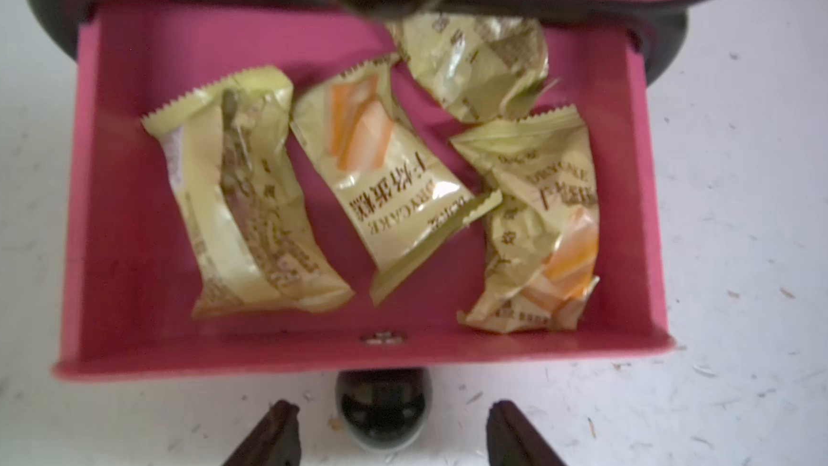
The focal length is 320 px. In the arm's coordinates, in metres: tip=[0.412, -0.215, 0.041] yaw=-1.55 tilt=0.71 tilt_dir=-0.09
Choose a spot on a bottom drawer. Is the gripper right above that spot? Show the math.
Bottom drawer: pixel (154, 48)
Where the gripper would land: (395, 412)
Gap right in the picture ≈ -0.086 m
Gap up in the picture ≈ 0.115 m
Picture right, in the arm's axes = (cos(yaw), sin(yaw)) = (cos(-1.55), sin(-1.55)) = (0.021, -1.000)
Picture up, in the arm's axes = (-sin(yaw), cos(yaw)) = (1.000, 0.021)
Move = gap right × picture right + gap up × picture up = -0.086 × (0.021, -1.000) + 0.115 × (1.000, 0.021) = (0.113, 0.088) m
New position = tip + move = (0.412, -0.215) + (0.113, 0.088) = (0.525, -0.127) m
Length of the move = √(0.113² + 0.088²) = 0.143 m
Lined up (within 0.02 m)? 0.143 ≥ 0.02, so no
